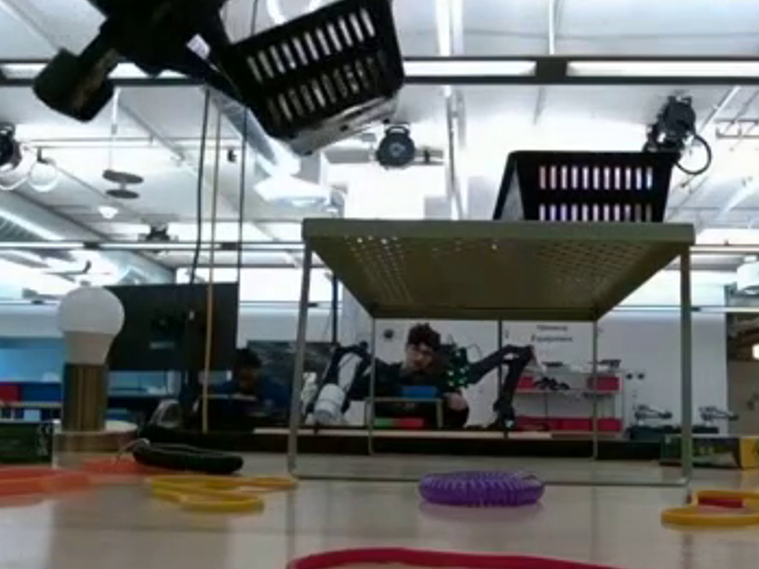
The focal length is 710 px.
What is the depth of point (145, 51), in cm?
43.1
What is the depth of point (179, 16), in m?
0.506
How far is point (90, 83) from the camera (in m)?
0.453
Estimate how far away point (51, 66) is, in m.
0.425
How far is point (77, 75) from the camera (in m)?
0.427
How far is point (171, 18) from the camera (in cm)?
50.2
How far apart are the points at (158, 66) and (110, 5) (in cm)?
4.6
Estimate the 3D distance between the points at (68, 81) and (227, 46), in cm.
9.6
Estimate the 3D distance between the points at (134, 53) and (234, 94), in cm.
6.1
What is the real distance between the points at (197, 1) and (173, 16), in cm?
8.8
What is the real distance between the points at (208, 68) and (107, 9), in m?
0.067
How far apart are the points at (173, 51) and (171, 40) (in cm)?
0.6
